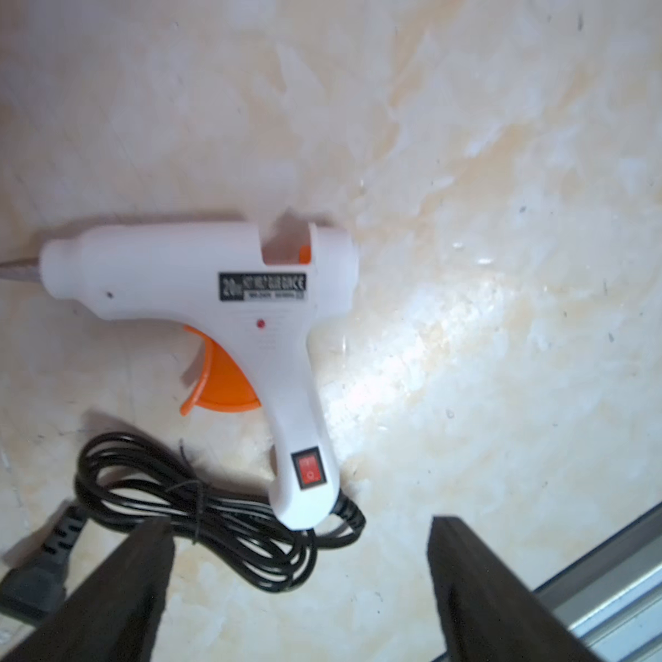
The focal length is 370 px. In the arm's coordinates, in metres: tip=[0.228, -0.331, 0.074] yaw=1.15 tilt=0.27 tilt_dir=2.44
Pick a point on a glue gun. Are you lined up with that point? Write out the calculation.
Glue gun: pixel (188, 274)
Where the gripper would land: (289, 448)
Offset right in the picture: about -0.032 m
Offset up in the picture: about 0.060 m
Picture right, in the arm's axes = (cos(yaw), sin(yaw)) = (cos(1.15), sin(1.15)) = (0.408, 0.913)
Picture up, in the arm's axes = (-sin(yaw), cos(yaw)) = (-0.913, 0.408)
Move = offset right * picture right + offset up * picture up = -0.032 * (0.408, 0.913) + 0.060 * (-0.913, 0.408) = (-0.068, -0.005) m
Goal = tip + move = (0.228, -0.331) + (-0.068, -0.005) = (0.160, -0.336) m
Length of the move = sqrt((-0.068)^2 + (-0.005)^2) = 0.068 m
Lined up (within 0.02 m)? 0.068 >= 0.02, so no
